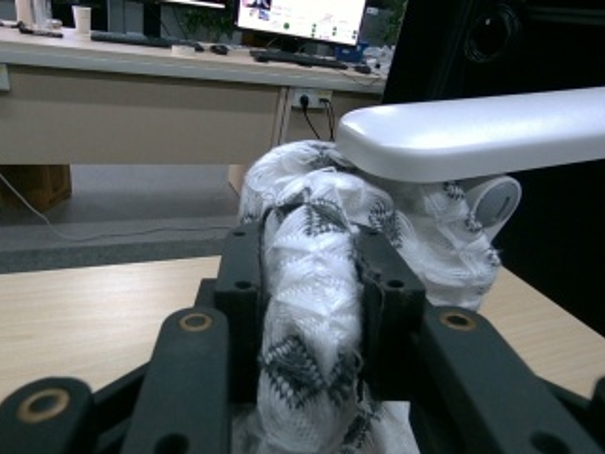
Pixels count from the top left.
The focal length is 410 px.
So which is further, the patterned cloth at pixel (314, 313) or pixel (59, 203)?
pixel (59, 203)
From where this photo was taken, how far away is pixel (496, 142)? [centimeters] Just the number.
9.9
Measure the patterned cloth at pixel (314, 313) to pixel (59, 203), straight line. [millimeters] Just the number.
2100
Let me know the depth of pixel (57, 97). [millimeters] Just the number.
1333
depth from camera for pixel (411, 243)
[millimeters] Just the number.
115
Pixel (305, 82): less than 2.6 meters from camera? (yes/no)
Yes.
